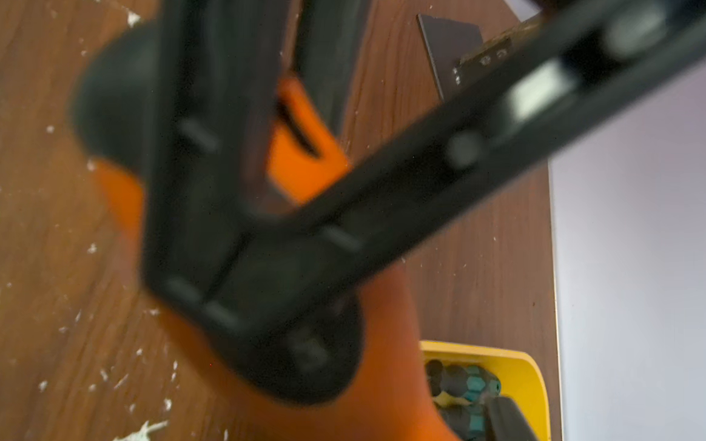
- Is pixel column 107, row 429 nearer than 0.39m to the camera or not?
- Yes.
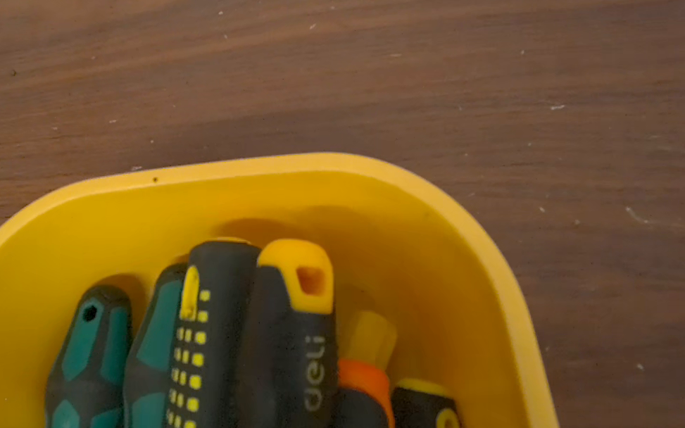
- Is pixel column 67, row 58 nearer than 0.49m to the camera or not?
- Yes.
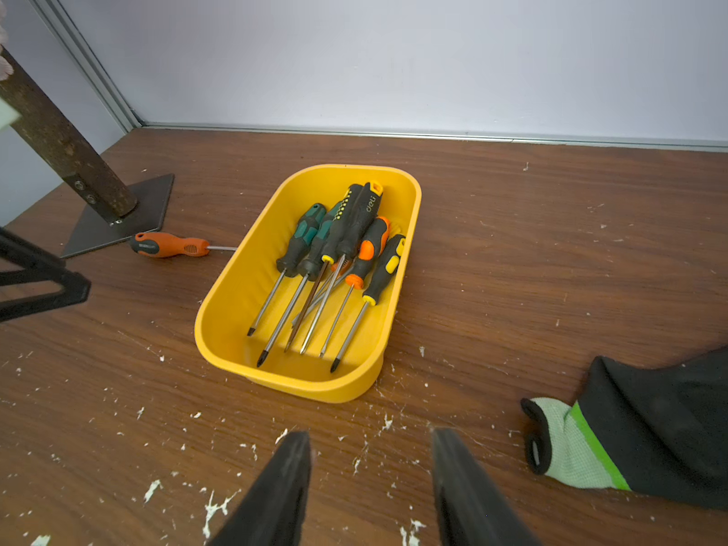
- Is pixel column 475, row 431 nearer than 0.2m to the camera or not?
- No.
